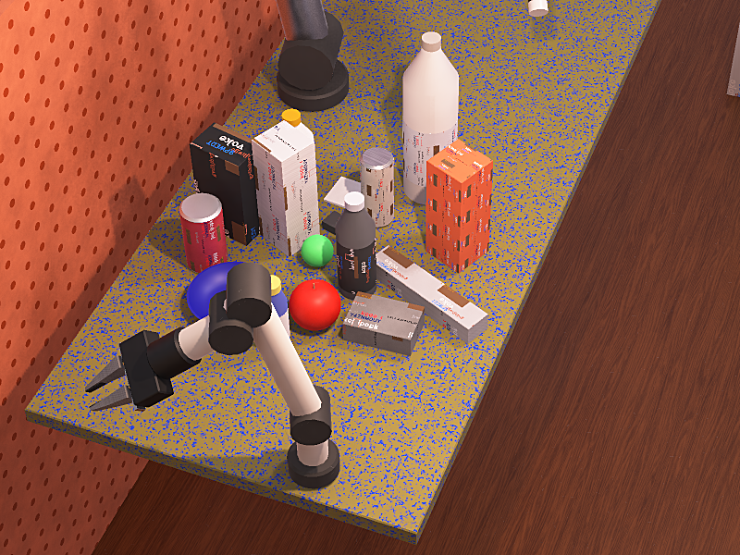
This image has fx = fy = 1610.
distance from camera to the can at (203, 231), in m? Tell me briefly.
Around 2.48 metres.
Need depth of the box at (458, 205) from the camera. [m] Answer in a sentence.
The camera is 2.44 metres from the box at (458, 205).
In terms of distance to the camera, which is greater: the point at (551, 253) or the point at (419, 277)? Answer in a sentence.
The farther one is the point at (551, 253).
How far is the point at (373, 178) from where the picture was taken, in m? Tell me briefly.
2.54 metres.
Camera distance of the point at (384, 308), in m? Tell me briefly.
2.45 metres, roughly.
